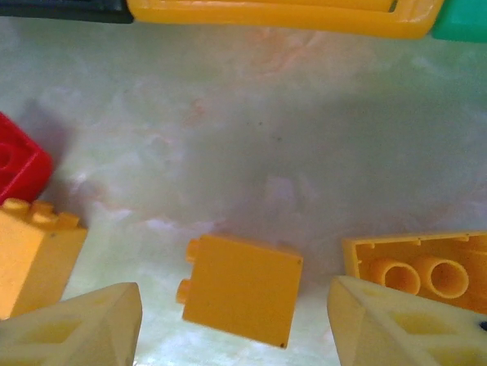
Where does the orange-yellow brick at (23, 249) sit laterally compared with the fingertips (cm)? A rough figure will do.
Probably 9 cm left.
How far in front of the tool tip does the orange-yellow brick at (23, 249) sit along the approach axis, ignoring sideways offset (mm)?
Approx. 34 mm.
